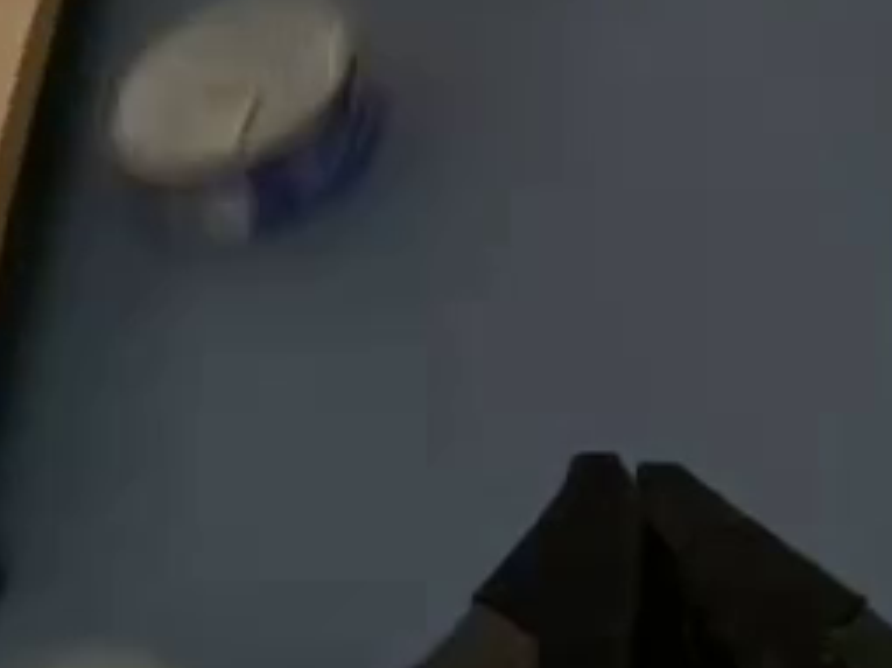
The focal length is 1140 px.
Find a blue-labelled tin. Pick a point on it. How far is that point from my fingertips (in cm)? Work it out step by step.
Where the fingertips would meet: at (650, 525), depth ≈ 11.0 cm
Blue-labelled tin: at (246, 124), depth ≈ 34.4 cm
Forward = object depth − fingertip depth = 34.4 − 11.0 = 23.4 cm
Right of the fingertips ≈ -10.1 cm
Down from the fingertips ≈ -8.1 cm
Total distance = √(forward² + right² + down²) = √(23.4² + (-10.1)² + (-8.1)²) = 26.7 cm
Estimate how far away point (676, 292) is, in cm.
31.7
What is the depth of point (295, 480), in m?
0.302
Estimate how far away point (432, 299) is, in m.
0.330
